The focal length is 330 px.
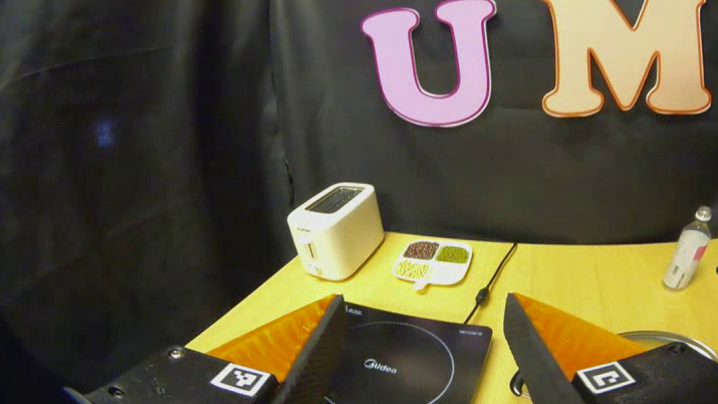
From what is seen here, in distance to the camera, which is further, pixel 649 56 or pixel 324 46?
pixel 324 46

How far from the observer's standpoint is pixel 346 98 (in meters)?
0.67

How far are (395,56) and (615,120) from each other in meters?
0.44

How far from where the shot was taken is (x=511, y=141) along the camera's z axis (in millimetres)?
514

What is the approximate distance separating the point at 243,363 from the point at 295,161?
2.497ft

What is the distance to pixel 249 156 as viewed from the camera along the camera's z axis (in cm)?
77.9

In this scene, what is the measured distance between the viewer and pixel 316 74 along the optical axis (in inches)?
27.26

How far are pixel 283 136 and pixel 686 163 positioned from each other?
939mm

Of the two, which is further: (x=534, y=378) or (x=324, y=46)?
(x=324, y=46)

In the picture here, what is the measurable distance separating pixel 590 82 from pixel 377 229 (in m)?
0.52

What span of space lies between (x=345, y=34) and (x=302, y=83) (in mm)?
181

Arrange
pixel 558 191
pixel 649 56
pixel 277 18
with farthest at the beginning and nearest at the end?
pixel 277 18
pixel 558 191
pixel 649 56

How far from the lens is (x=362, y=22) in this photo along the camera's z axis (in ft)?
1.86

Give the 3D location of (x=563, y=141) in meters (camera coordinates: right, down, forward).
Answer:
(0.358, -0.114, 0.471)

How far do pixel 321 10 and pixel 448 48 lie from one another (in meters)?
0.34

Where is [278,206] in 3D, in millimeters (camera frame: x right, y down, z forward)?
(-220, 18, 861)

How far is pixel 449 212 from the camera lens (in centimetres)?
64.3

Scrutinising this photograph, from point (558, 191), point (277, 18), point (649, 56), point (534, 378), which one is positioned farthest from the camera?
point (277, 18)

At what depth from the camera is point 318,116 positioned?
2.389 ft

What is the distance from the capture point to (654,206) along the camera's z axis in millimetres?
437

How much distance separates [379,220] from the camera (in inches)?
26.64

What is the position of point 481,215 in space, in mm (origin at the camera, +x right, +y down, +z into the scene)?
(244, 35, 611)
